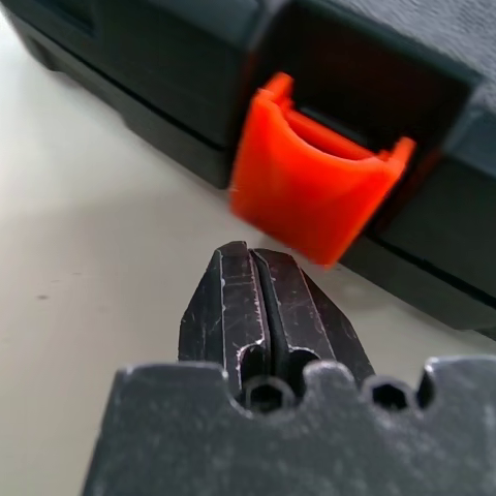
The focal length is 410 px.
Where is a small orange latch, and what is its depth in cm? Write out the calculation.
Pixel: (316, 189)
Opposite edges: (241, 137), (377, 208)
Apparent size = √((377 − 241)² + (208 − 137)²) = 153 px
Actual size ≈ 2.8 cm
Distance = focal length × actual size ÷ apparent size = 410 × 2.8 ÷ 153 = 7.5 cm
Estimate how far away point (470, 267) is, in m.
0.08
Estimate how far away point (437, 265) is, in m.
0.08
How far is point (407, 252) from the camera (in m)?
0.08
